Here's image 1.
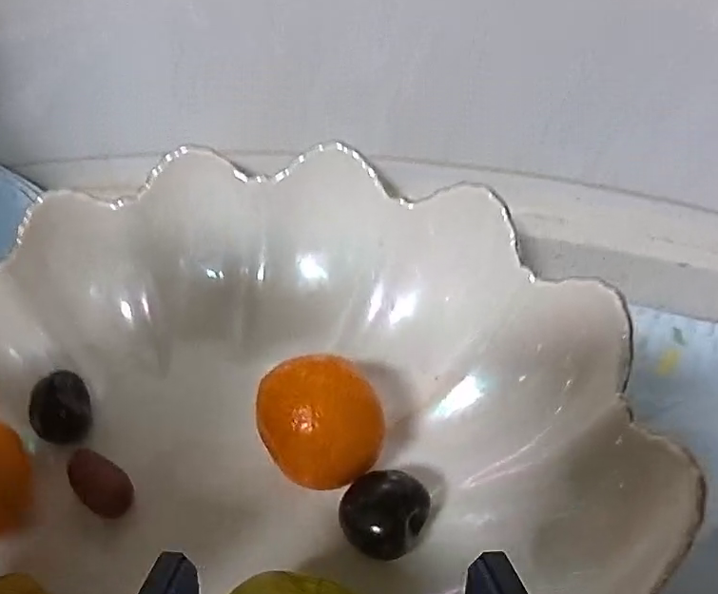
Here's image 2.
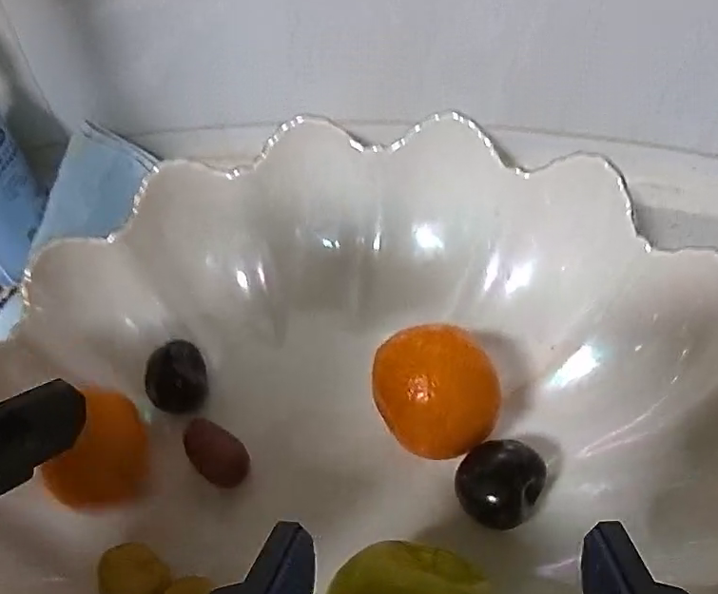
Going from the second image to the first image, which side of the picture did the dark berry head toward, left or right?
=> Left.
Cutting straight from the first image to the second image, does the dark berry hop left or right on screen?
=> Right.
